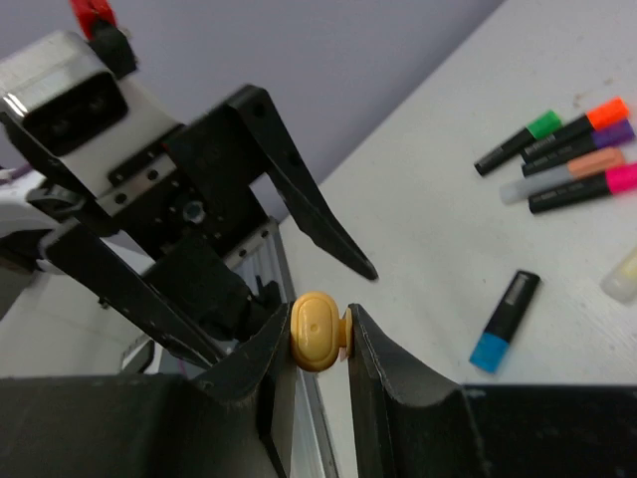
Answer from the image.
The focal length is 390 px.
**Question:** which of point 600,267 and point 285,266 does the camera see from farther away
**Answer:** Of point 600,267 and point 285,266, the camera is farther from point 285,266.

**Question:** how far between point 37,324 and point 464,332
**Answer:** Taking depth into account, point 37,324 and point 464,332 are 2.331 meters apart.

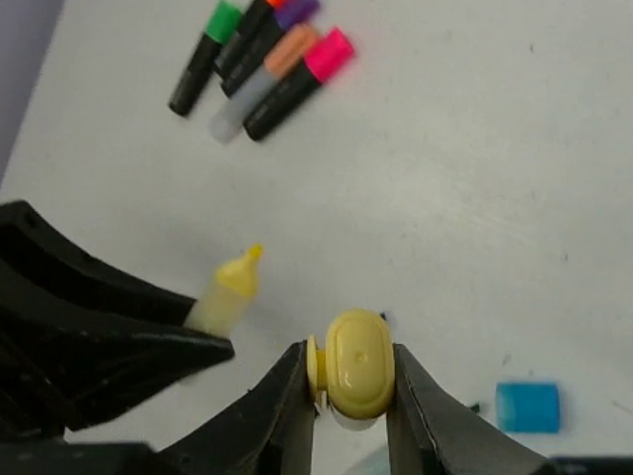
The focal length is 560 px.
**Question:** which of point 164,427 and point 554,85 does the camera see from farther away
**Answer:** Of point 164,427 and point 554,85, the camera is farther from point 164,427.

**Question:** how far between point 554,85 and point 164,427
**Answer:** Taking depth into account, point 554,85 and point 164,427 are 0.388 meters apart.

